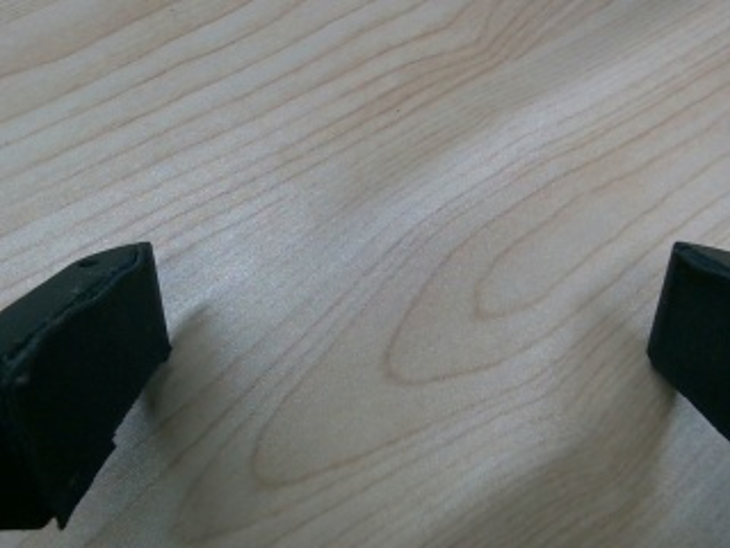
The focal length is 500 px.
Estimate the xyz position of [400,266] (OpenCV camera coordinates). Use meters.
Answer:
(0.009, -0.002, 0.119)

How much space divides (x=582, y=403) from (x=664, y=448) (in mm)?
19

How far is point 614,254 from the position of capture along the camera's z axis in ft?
0.394

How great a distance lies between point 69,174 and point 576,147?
13.2 cm

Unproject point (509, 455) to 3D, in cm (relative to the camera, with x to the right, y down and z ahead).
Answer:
(3.1, 3.8, 10.4)

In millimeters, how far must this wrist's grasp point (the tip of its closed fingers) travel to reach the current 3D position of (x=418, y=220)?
19

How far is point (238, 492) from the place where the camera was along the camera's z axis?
3.99 inches

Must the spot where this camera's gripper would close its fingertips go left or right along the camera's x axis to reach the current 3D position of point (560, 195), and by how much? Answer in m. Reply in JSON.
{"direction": "right", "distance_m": 0.038}

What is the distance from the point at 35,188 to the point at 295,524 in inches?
4.03

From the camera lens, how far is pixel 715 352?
7.8cm

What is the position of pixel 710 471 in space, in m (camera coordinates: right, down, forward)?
(0.066, 0.038, 0.092)

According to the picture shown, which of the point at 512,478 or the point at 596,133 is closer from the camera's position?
the point at 512,478

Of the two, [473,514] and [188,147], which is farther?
[188,147]

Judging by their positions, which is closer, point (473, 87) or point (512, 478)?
point (512, 478)

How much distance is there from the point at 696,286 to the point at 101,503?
4.53 inches

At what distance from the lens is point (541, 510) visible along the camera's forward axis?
10.0cm

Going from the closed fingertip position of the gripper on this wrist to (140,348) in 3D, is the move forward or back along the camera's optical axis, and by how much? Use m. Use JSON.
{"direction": "back", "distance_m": 0.031}

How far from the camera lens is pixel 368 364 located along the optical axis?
0.363 ft

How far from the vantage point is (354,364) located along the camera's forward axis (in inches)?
4.36

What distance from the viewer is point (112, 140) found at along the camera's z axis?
0.426 ft

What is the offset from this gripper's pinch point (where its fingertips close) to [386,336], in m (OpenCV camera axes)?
(-0.007, 0.012, 0.002)

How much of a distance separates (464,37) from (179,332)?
11.3 cm

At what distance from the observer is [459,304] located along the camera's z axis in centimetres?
11.6

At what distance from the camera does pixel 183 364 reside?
0.363 feet

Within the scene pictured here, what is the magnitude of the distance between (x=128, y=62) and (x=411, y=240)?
94mm
